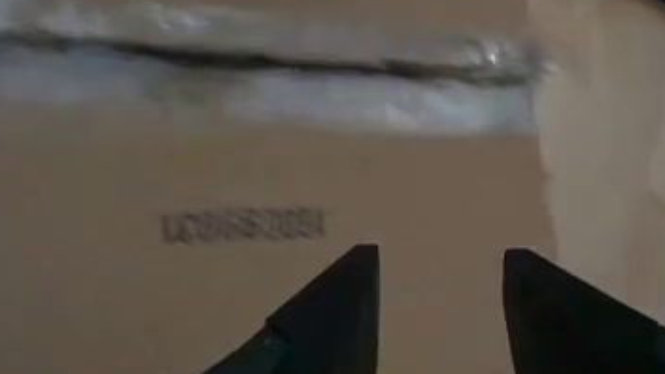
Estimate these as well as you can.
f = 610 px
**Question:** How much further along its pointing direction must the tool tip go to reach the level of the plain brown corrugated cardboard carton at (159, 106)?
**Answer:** Roughly 15.5cm ahead of the tips.

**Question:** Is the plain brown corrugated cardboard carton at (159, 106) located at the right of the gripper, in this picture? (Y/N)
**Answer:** N

